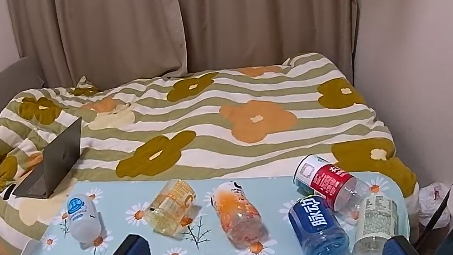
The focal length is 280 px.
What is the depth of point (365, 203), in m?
0.40
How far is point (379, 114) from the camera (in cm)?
128.5
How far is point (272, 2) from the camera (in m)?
1.42
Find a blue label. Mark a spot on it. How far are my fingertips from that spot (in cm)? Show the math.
Where the fingertips would meet: at (266, 236), depth ~ 12.9 cm
Blue label: at (314, 215), depth ~ 37.8 cm
Forward = object depth - fingertip depth = 37.8 - 12.9 = 24.9 cm
Right of the fingertips ~ 6.8 cm
Down from the fingertips ~ 4.1 cm
Distance = sqrt(forward**2 + right**2 + down**2) = sqrt(24.9**2 + 6.8**2 + 4.1**2) = 26.1 cm
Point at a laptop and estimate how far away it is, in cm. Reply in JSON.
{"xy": [60, 154], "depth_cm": 82.9}
